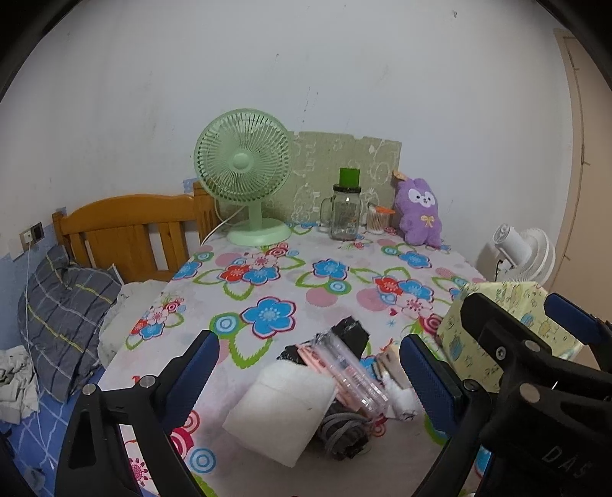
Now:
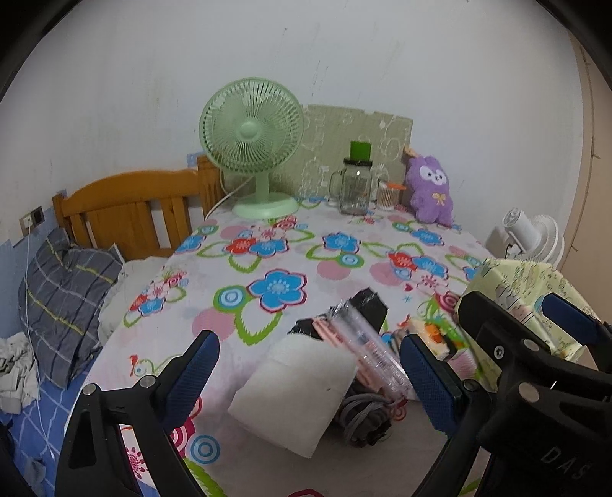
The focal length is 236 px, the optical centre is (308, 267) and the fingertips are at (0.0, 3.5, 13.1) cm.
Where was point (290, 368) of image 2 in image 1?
[276, 390]
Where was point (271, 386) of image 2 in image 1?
[260, 406]
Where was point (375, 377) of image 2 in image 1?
[354, 398]
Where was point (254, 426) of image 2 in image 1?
[245, 440]
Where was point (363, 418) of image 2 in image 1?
[342, 434]
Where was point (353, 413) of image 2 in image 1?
[332, 429]
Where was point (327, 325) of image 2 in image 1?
[311, 351]
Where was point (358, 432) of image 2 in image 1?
[337, 446]
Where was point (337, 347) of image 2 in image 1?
[319, 372]
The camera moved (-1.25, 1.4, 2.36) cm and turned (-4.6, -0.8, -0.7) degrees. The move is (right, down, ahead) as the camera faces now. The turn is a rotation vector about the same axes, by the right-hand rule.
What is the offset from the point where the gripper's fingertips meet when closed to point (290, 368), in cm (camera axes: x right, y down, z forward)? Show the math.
In image 1: (276, 390)
Lens distortion: too large to triangulate
Estimated depth ≈ 16.5 cm
Right of the camera ≈ -1.3 cm
Down from the camera ≈ 7.5 cm
From the fingertips = (right, down, depth) - fingertips = (-1.3, 7.5, 16.5) - (0.0, 3.5, 13.1) = (-1.3, 4.0, 3.4) cm
Is that point where the fingertips would close? no
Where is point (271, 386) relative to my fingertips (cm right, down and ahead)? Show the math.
In image 1: (260, 406)
Lens distortion: too large to triangulate
Estimated depth ≈ 15.5 cm
Right of the camera ≈ -2.7 cm
Down from the camera ≈ 8.7 cm
From the fingertips = (right, down, depth) - fingertips = (-2.7, 8.7, 15.5) - (0.0, 3.5, 13.1) = (-2.7, 5.2, 2.4) cm
Is that point where the fingertips would close? no
